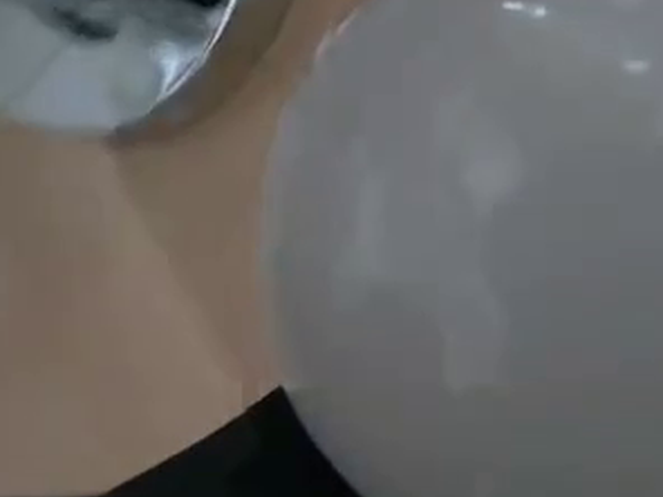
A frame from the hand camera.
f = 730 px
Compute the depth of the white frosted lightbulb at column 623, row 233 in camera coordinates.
Around 0.056 m.
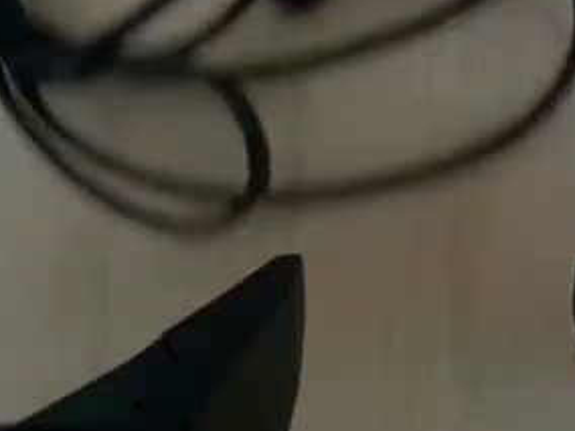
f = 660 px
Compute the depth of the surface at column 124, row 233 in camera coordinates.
Around 0.163 m.
